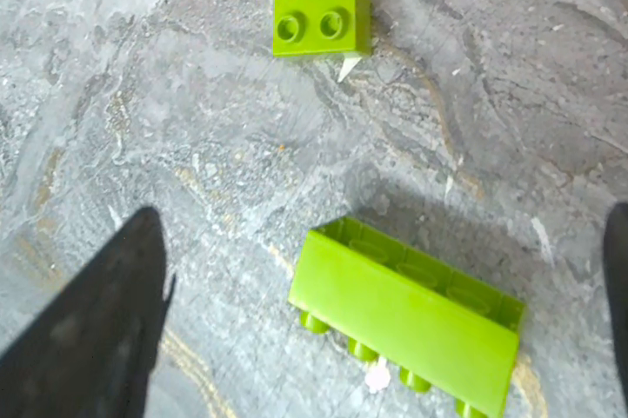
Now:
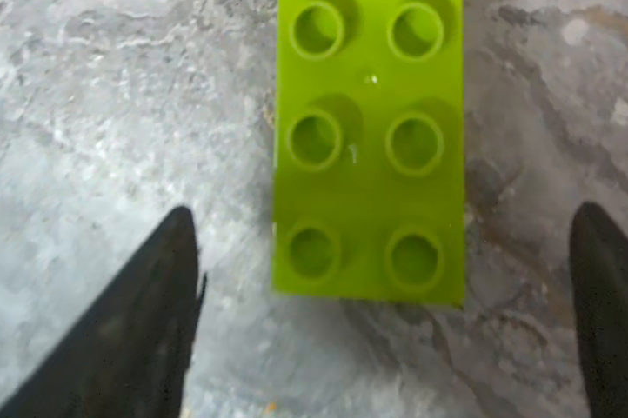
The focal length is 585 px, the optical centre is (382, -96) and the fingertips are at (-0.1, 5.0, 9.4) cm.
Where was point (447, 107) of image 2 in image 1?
out of view
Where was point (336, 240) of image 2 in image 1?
[297, 22]
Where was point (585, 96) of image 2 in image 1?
out of view
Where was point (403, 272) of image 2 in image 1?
[326, 31]
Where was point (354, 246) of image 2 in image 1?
[305, 24]
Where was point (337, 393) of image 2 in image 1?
[314, 135]
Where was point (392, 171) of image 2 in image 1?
out of view
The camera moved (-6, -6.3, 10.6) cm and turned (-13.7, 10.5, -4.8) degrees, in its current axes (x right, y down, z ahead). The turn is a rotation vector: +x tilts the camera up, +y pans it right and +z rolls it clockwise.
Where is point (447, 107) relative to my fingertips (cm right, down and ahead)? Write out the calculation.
Match in image 1: out of view, so can't triangulate
Estimated depth ≈ 9.5 cm
Right of the camera ≈ 1.1 cm
Down from the camera ≈ 3.1 cm
From the fingertips = (right, down, depth) - fingertips = (1.1, 3.1, 9.5) - (-0.1, 5.0, 9.4) = (1.2, -1.9, 0.1) cm
Would the fingertips close on that exact spot? maybe
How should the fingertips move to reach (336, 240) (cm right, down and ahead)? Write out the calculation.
Match in image 1: (297, 22)
Lens distortion: small
Without the rotation = (297, 22) rotated by (13.7, -10.5, 4.8) degrees = (181, -130)
Shift in y = -130 - 240 = -370 px
Pixels from centre = -130 - (-96) = -34 px
Depth = (focal length * move down - pixels from centre * move ahead) / shift = (585 * (-6.3) - (-34) * 10.6) / (-370) = (-3685.5 - (-360.4)) / (-370) = -3325.1 / (-370) = 9.0 cm
Right of the camera ≈ -0.7 cm
Down from the camera ≈ 4.9 cm
From the fingertips = (right, down, depth) - fingertips = (-0.7, 4.9, 9.0) - (-0.1, 5.0, 9.4) = (-0.6, -0.1, -0.4) cm
Would the fingertips close on that exact spot? yes
